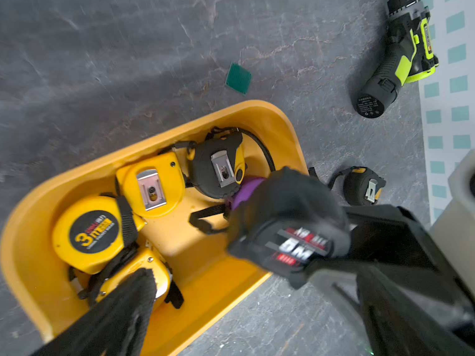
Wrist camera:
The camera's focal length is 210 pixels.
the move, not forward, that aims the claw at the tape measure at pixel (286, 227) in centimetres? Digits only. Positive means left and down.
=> [-2, 0]
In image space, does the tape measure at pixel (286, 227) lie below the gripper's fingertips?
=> no
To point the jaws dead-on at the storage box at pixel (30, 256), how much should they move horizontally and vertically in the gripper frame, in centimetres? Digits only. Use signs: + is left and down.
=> [16, 3]
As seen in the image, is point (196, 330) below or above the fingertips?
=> below
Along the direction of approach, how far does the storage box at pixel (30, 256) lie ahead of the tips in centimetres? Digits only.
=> 4
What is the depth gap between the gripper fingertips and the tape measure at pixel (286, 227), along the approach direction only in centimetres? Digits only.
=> 3
